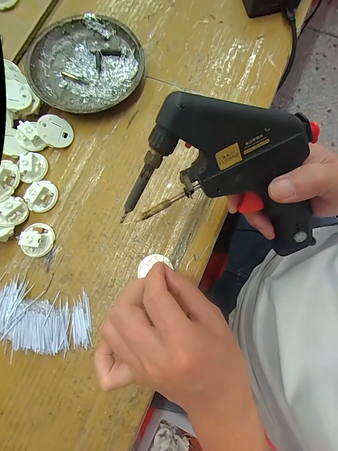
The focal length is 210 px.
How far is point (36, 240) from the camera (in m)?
0.230
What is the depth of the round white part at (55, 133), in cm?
25.8
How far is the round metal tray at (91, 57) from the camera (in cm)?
27.4
